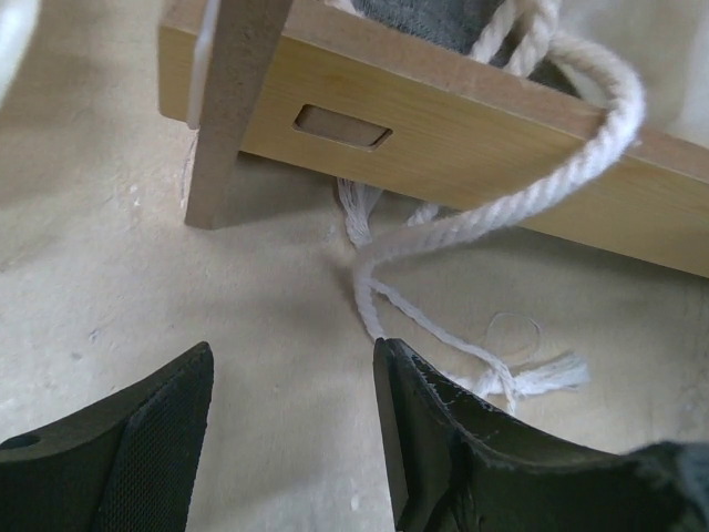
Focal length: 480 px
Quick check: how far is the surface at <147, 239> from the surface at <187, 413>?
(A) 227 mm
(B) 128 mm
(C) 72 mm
C
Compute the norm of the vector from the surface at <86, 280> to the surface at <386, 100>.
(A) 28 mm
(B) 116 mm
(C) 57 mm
B
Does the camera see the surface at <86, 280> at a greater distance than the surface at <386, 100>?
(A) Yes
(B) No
A
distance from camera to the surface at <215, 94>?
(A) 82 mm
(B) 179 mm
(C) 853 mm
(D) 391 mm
A
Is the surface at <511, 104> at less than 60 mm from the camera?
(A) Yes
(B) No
B
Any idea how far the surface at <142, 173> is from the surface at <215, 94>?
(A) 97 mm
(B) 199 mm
A
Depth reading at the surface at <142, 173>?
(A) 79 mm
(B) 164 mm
B
